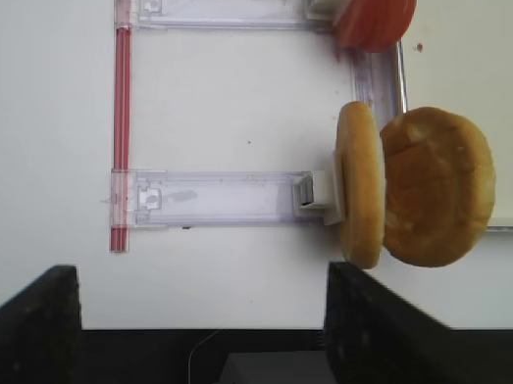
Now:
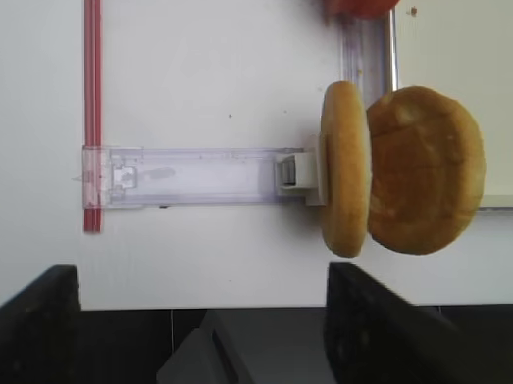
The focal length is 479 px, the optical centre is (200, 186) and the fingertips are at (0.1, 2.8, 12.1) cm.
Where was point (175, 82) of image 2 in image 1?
[197, 112]
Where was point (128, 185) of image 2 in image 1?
[152, 206]
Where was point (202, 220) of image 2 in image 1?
[223, 241]
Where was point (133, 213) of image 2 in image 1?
[158, 233]
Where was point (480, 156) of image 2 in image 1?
[489, 164]
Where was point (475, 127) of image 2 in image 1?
[483, 138]
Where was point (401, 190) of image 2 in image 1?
[416, 204]
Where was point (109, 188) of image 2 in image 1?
[135, 209]
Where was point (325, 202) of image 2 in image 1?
[342, 217]
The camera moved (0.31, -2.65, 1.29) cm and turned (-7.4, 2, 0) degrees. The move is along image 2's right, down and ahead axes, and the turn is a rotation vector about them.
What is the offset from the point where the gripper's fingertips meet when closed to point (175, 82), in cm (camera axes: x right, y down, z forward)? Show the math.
Match in image 1: (197, 112)
Lens distortion: small
Without the rotation = (197, 112) rotated by (7.4, -2, 0) degrees = (180, 47)
Parallax in y = 47 - 82 = -35 px
Pixels from centre = 47 - 186 = -139 px
Depth = (focal length * move down - pixels from centre * move ahead) / parallax = (479 * (-2.65) - (-139) * 1.29) / (-35) = (-1269.35 - (-179.31)) / (-35) = -1090.04 / (-35) = 31.1 cm
Right of the camera = (x - centre x) * depth / focal length = (175 - 200) * 31.1 / 479 = -1.6 cm
Down from the camera = (y - centre y) * depth / focal length = (82 - 186) * 31.1 / 479 = -6.8 cm
Offset = (right, down, depth) - fingertips = (-1.6, -6.8, 31.1) - (0.1, 2.8, 12.1) = (-1.7, -9.6, 19.0) cm
Between the fingers? no
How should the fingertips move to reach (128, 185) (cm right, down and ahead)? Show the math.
Match in image 1: (152, 206)
Lens distortion: small
Without the rotation = (152, 206) rotated by (7.4, -2, 0) degrees = (135, 144)
Parallax in y = 144 - 185 = -41 px
Pixels from centre = 144 - 186 = -42 px
Depth = (focal length * move down - pixels from centre * move ahead) / parallax = (479 * (-2.65) - (-42) * 1.29) / (-41) = (-1269.35 - (-54.18)) / (-41) = -1215.17 / (-41) = 29.6 cm
Right of the camera = (x - centre x) * depth / focal length = (128 - 200) * 29.6 / 479 = -4.4 cm
Down from the camera = (y - centre y) * depth / focal length = (185 - 186) * 29.6 / 479 = -0.1 cm
Offset = (right, down, depth) - fingertips = (-4.4, -0.1, 29.6) - (0.1, 2.8, 12.1) = (-4.5, -2.9, 17.5) cm
Between the fingers? no
